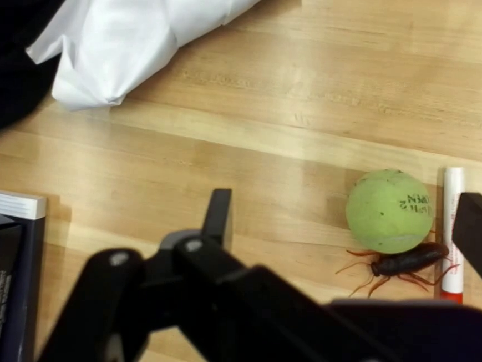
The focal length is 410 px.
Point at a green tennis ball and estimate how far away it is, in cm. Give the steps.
Position in the image: (388, 208)
Opposite edges: (349, 197), (431, 225)
Size in pixels = √((431 − 349)² + (225 − 197)²) = 87 px
True size ≈ 6.1 cm
Depth = focal length × true size ÷ size in pixels = 410 × 6.1 ÷ 87 = 28.7 cm
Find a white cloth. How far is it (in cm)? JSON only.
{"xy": [141, 7], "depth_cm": 35.1}
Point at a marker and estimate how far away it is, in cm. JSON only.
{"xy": [457, 183], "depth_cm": 32.2}
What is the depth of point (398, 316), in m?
0.090
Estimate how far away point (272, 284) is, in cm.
9.0
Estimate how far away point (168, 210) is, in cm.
38.6
